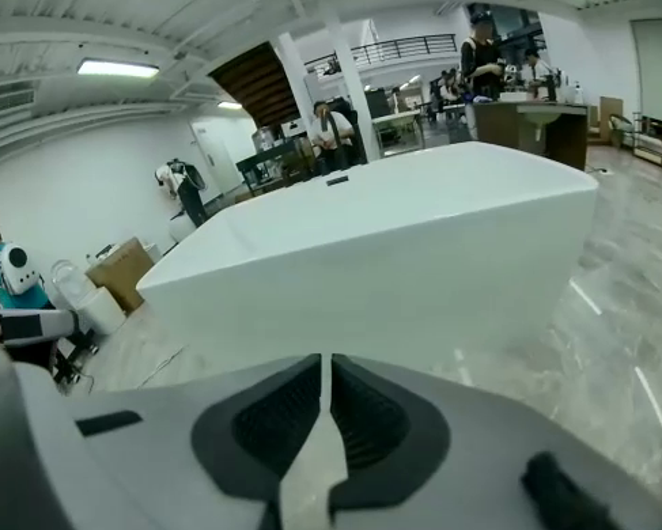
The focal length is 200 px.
Operator: Compare pixel column 506, row 262 with pixel column 182, row 177: which one is closer to the camera?
Robot: pixel column 506, row 262
Operator: Can you tell if pixel column 388, row 175 is more than 84 inches away from the camera? Return a boolean.
Robot: false
Operator: how much further is pixel column 142, row 233 than pixel column 397, row 239 from the cam
Measure in inches. A rough figure will do. Don't use digits.
Robot: eighty-eight inches
